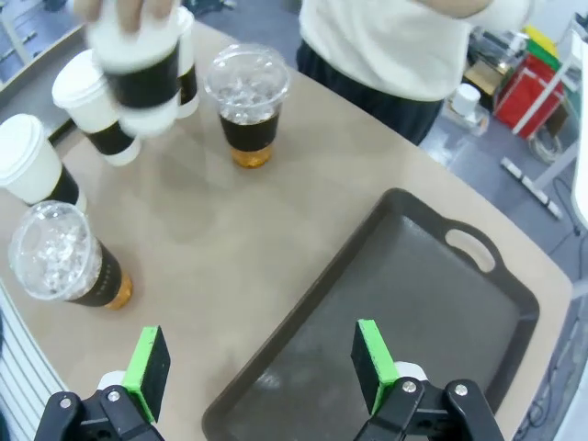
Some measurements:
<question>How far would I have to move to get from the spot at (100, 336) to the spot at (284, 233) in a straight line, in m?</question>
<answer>0.269 m.</answer>
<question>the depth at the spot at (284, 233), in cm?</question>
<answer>41.8 cm.</answer>
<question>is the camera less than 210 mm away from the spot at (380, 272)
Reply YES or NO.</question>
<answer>NO.</answer>
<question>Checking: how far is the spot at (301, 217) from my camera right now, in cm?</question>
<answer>42.9 cm.</answer>
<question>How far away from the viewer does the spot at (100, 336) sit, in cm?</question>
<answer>34.8 cm.</answer>
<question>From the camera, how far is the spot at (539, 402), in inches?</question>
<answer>45.5 in.</answer>
